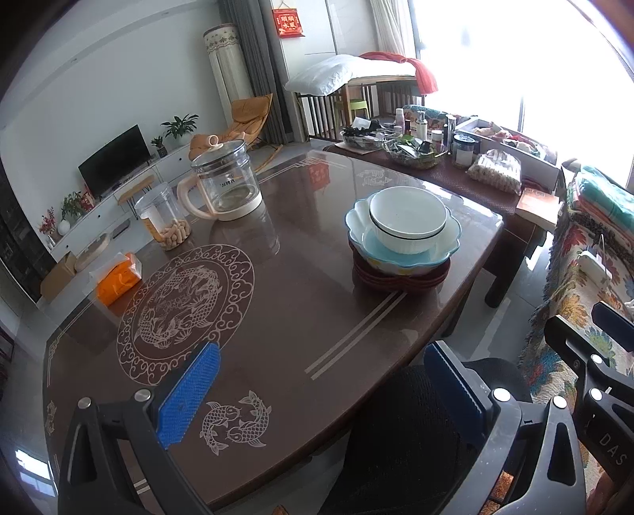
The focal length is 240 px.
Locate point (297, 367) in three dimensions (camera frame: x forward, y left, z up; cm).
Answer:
(31.1, 3.2, -12.7)

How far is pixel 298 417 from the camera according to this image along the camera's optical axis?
0.263 m

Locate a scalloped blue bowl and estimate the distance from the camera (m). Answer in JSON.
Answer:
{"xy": [399, 258], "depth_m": 0.306}

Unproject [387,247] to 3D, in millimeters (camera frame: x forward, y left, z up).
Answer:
(318, -89, 33)

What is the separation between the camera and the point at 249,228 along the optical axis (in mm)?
552

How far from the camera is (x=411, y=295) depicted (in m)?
0.357

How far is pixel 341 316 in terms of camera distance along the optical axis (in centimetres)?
35.5

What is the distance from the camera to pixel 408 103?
7.926 feet

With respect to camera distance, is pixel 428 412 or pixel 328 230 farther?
pixel 328 230

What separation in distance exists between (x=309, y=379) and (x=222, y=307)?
20.5cm

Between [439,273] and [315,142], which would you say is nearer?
[439,273]

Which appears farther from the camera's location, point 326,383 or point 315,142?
point 315,142

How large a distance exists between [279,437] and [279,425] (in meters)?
0.016

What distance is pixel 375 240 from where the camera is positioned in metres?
0.328

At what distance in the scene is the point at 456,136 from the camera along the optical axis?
70.9 cm

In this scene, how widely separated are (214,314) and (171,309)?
0.115 meters

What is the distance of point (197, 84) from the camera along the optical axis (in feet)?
6.324

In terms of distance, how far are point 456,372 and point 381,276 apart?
0.829ft
